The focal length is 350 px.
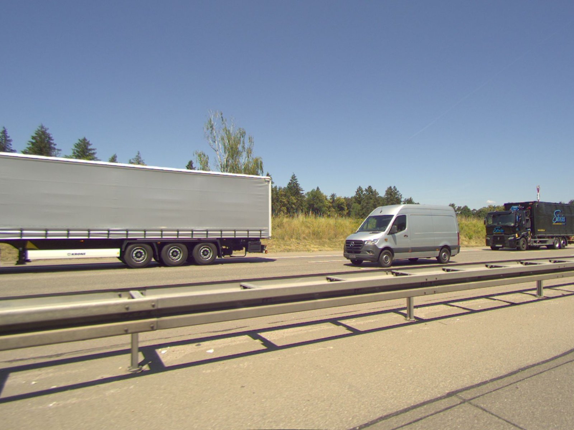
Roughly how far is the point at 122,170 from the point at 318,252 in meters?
12.4

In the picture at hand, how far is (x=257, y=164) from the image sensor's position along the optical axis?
5120 cm

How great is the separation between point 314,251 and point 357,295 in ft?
61.6

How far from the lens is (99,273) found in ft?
37.5

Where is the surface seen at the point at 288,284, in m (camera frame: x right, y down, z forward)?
(0.01, 0.77, 4.02)

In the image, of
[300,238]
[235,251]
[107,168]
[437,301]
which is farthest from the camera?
[300,238]

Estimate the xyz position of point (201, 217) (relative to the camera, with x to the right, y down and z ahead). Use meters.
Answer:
(-3.75, 0.11, 15.41)

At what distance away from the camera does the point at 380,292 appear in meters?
4.70

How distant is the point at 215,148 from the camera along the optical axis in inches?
1896

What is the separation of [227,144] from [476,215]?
120ft

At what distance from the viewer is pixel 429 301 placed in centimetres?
658

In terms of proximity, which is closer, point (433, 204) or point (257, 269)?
point (257, 269)

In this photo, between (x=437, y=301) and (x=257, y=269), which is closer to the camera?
(x=437, y=301)

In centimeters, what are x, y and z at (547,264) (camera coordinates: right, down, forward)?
(518, 94, 699)

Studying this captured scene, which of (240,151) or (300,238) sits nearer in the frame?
(300,238)

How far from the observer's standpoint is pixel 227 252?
15.9 metres

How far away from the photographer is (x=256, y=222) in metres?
16.7

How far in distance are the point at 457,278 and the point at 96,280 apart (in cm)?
901

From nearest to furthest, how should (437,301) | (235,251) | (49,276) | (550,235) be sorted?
(437,301)
(49,276)
(235,251)
(550,235)

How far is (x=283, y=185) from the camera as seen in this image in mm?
17703

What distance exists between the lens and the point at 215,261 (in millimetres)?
15645

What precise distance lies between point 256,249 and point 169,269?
6.27 metres

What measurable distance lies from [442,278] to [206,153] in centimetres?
4732
